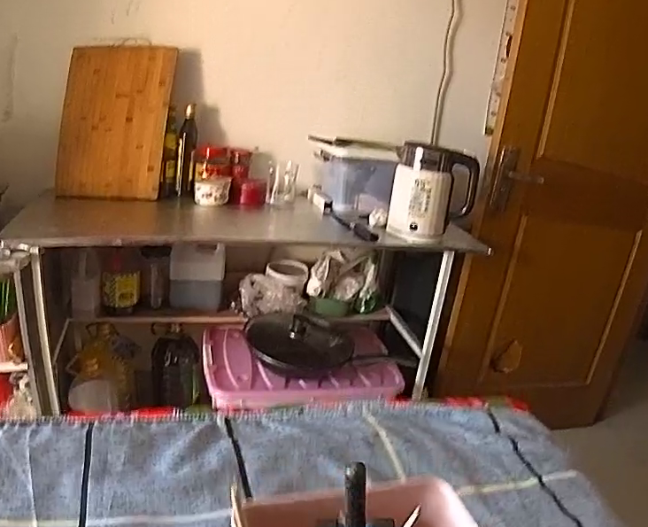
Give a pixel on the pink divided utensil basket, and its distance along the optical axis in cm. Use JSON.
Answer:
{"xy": [436, 513], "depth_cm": 33.5}

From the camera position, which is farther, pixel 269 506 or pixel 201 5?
pixel 201 5

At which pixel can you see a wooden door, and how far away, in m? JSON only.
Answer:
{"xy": [594, 127], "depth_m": 1.450}

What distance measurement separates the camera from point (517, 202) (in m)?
1.480

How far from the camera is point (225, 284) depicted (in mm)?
1647

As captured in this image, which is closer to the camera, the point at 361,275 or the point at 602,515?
the point at 602,515

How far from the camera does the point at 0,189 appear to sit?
1.320 meters

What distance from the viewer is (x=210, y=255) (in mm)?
1541

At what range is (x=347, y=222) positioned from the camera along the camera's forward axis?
1.395 metres

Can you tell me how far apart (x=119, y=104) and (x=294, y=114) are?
1.677ft

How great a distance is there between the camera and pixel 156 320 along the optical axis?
5.061 ft

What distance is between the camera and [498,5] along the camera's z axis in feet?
5.334

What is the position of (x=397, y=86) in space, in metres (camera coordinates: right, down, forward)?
(0.218, -0.568, 1.652)

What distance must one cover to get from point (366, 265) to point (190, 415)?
1.127 m

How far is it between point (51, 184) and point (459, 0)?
4.476ft

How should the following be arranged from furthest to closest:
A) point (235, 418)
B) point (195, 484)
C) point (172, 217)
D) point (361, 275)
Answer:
1. point (361, 275)
2. point (172, 217)
3. point (235, 418)
4. point (195, 484)

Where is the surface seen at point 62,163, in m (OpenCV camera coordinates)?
(-0.739, -0.320, 1.421)

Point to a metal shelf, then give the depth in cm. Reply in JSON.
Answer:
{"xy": [240, 225], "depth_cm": 131.7}

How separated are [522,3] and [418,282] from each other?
2.871 ft

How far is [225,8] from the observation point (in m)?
1.453

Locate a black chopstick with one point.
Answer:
(355,492)
